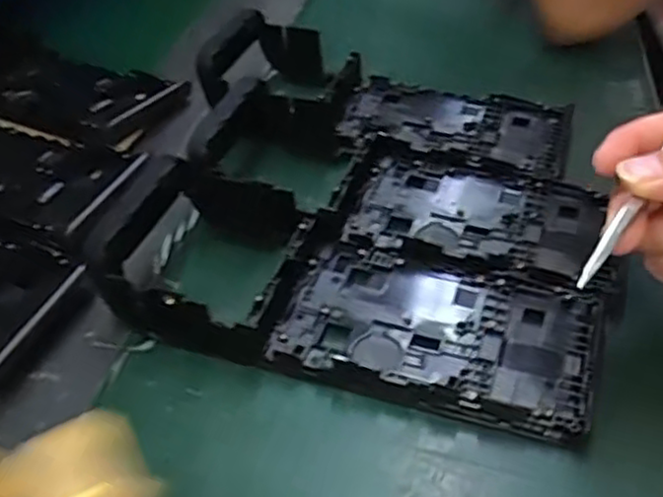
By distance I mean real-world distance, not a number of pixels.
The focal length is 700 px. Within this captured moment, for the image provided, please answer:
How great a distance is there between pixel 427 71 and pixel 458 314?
10.39 inches

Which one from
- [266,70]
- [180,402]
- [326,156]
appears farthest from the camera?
[266,70]

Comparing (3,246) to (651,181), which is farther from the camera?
(3,246)

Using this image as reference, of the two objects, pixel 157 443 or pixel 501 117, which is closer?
pixel 157 443

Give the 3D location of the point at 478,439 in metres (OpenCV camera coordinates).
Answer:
(0.058, 0.075, 0.275)

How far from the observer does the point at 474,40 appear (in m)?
0.528

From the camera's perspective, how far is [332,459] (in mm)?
280

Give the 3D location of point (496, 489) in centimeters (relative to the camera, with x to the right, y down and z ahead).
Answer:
(6.2, 9.0, 26.0)

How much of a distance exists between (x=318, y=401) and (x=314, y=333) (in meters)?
0.030

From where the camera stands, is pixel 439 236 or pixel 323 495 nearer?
pixel 323 495

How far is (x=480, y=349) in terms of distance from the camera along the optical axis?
0.975 ft

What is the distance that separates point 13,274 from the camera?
13.33 inches

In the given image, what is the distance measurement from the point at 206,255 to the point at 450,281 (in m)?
0.125

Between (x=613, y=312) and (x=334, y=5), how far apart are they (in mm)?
370

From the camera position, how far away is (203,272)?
0.351m

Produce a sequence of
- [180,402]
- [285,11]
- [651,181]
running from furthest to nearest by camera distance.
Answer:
[285,11]
[180,402]
[651,181]

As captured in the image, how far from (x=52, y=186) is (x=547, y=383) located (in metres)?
0.273

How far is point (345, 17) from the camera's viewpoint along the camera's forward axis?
561 mm

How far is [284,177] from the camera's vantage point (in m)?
0.403

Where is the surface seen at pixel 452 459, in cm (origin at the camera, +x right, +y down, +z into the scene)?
(4.7, 8.2, 27.1)

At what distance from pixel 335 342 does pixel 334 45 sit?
30.8cm

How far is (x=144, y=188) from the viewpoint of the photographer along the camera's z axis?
32.4 centimetres

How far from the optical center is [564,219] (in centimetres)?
35.7
